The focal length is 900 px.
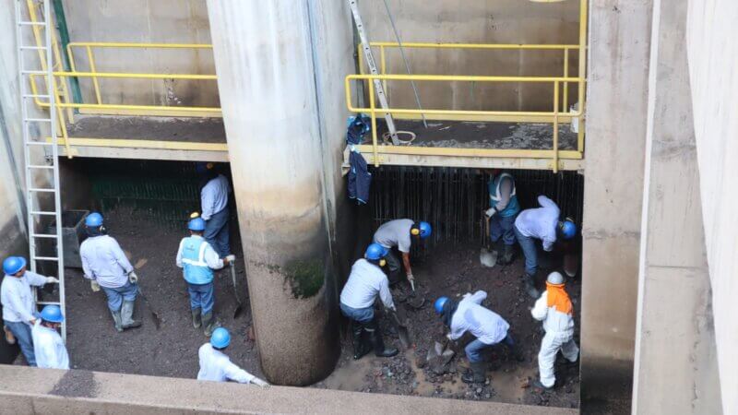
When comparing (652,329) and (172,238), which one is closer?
(652,329)

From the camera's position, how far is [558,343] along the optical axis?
944cm

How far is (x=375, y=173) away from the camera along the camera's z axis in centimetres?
1205

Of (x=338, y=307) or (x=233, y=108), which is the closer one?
(x=233, y=108)

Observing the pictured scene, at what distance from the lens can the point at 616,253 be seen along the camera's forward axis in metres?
8.24

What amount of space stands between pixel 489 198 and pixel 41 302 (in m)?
5.71

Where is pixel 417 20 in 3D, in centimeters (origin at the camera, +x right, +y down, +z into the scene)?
(59, -229, 1108)

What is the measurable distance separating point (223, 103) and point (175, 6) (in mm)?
3080

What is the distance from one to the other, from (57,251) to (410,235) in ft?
14.1

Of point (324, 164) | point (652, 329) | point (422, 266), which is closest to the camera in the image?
point (652, 329)

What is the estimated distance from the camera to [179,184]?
12.5m

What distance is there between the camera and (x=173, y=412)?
824cm

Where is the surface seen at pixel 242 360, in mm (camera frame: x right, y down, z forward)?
(-1483, 1786, 10547)

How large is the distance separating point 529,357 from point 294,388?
309 cm

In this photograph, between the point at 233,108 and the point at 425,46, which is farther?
the point at 425,46

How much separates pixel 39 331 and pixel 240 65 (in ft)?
12.1

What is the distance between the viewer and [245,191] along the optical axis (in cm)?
927

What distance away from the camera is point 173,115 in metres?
11.7

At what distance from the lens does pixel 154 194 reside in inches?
497

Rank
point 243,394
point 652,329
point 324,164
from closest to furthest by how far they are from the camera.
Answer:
point 652,329 < point 243,394 < point 324,164

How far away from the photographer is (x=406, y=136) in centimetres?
1080

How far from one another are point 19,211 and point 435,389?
5.30 metres

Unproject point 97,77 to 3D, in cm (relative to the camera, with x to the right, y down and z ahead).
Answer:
(-361, -172, 1198)
